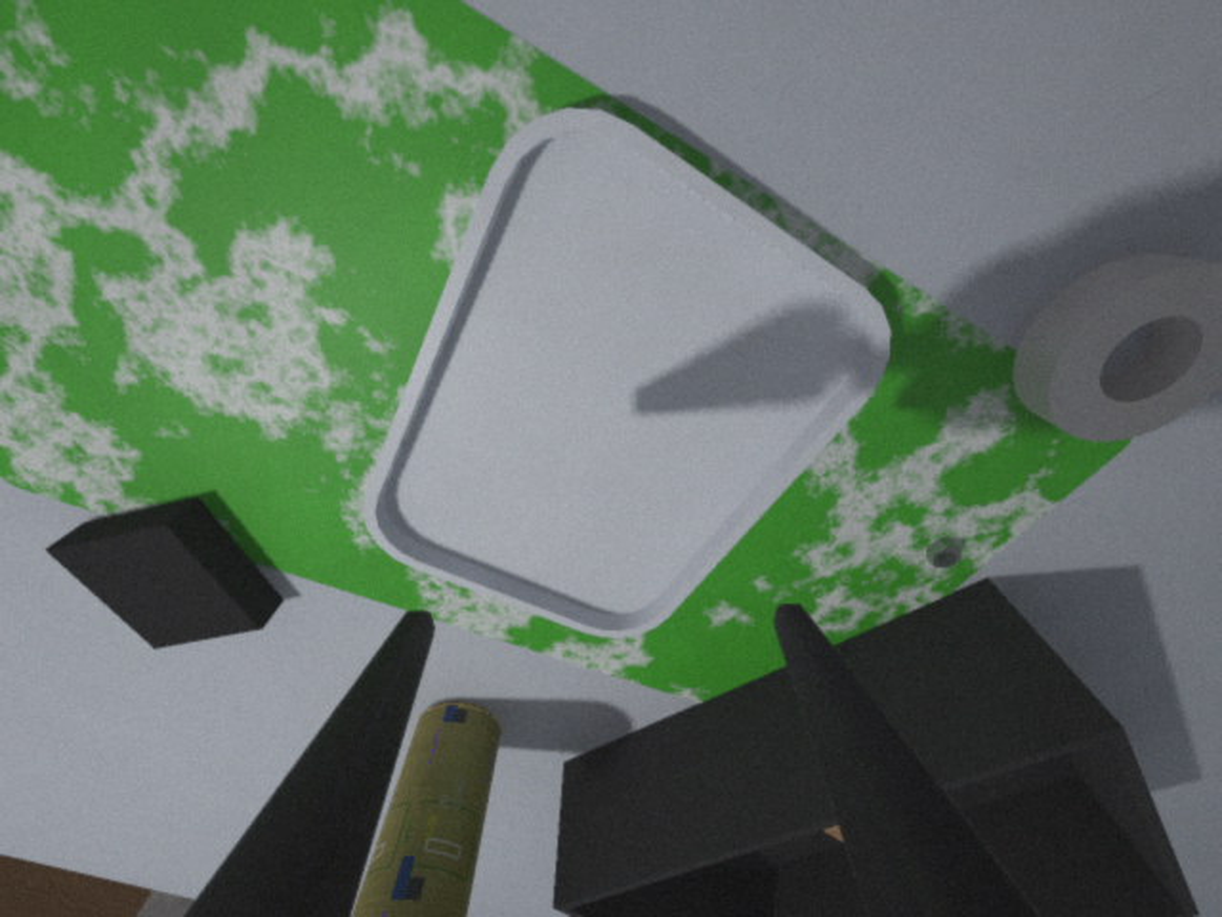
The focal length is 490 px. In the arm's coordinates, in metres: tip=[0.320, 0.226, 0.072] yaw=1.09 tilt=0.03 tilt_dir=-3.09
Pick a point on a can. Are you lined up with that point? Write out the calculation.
Can: pixel (434, 818)
Spot straight below the gripper: (606, 444)
Error right in the picture ≈ -0.089 m
Error up in the picture ≈ -0.184 m
Picture right, in the arm's axes = (cos(yaw), sin(yaw)) = (cos(1.09), sin(1.09)) = (0.462, 0.887)
Picture up, in the arm's axes = (-sin(yaw), cos(yaw)) = (-0.887, 0.462)
Move = error right × picture right + error up × picture up = -0.089 × (0.462, 0.887) + (-0.184) × (-0.887, 0.462) = (0.122, -0.164) m
Target = tip + move = (0.320, 0.226) + (0.122, -0.164) = (0.442, 0.062) m
Length of the move = √(0.122² + (-0.164)²) = 0.204 m
Lined up (within 0.02 m)? 0.204 ≥ 0.02, so no
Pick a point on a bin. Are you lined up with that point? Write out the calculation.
Bin: pixel (774, 791)
Spot straight below the gripper: (606, 444)
Error right in the picture ≈ 0.084 m
Error up in the picture ≈ -0.169 m
Picture right, in the arm's axes = (cos(yaw), sin(yaw)) = (cos(1.09), sin(1.09)) = (0.462, 0.887)
Picture up, in the arm's axes = (-sin(yaw), cos(yaw)) = (-0.887, 0.462)
Move = error right × picture right + error up × picture up = 0.084 × (0.462, 0.887) + (-0.169) × (-0.887, 0.462) = (0.189, -0.004) m
Target = tip + move = (0.320, 0.226) + (0.189, -0.004) = (0.509, 0.222) m
Length of the move = √(0.189² + (-0.004)²) = 0.189 m
Lined up (within 0.02 m)? 0.189 ≥ 0.02, so no
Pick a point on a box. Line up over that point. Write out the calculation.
Box: pixel (168, 574)
Spot straight below the gripper: (606, 444)
Error right in the picture ≈ -0.199 m
Error up in the picture ≈ -0.057 m
Picture right, in the arm's axes = (cos(yaw), sin(yaw)) = (cos(1.09), sin(1.09)) = (0.462, 0.887)
Picture up, in the arm's axes = (-sin(yaw), cos(yaw)) = (-0.887, 0.462)
Move = error right × picture right + error up × picture up = -0.199 × (0.462, 0.887) + (-0.057) × (-0.887, 0.462) = (-0.041, -0.203) m
Target = tip + move = (0.320, 0.226) + (-0.041, -0.203) = (0.279, 0.023) m
Length of the move = √((-0.041)² + (-0.203)²) = 0.207 m
Lined up to begin with (within 0.02 m)? 0.207 ≥ 0.02, so no
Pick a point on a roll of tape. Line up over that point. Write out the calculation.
Roll of tape: pixel (1106, 316)
Spot straight below the gripper: (606, 444)
Error right in the picture ≈ 0.170 m
Error up in the picture ≈ 0.058 m
Picture right, in the arm's axes = (cos(yaw), sin(yaw)) = (cos(1.09), sin(1.09)) = (0.462, 0.887)
Picture up, in the arm's axes = (-sin(yaw), cos(yaw)) = (-0.887, 0.462)
Move = error right × picture right + error up × picture up = 0.170 × (0.462, 0.887) + 0.058 × (-0.887, 0.462) = (0.027, 0.178) m
Target = tip + move = (0.320, 0.226) + (0.027, 0.178) = (0.347, 0.404) m
Length of the move = √(0.027² + 0.178²) = 0.180 m
Lined up to begin with (within 0.02 m)? 0.180 ≥ 0.02, so no
